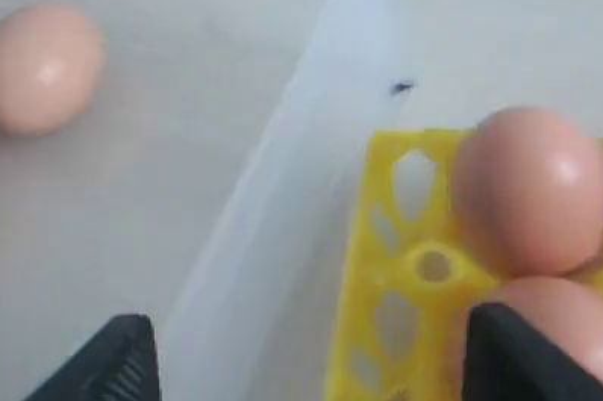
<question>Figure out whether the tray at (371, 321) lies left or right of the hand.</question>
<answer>right</answer>
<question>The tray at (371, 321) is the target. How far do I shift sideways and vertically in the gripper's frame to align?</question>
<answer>right by 0.7 inches, down by 1.5 inches</answer>
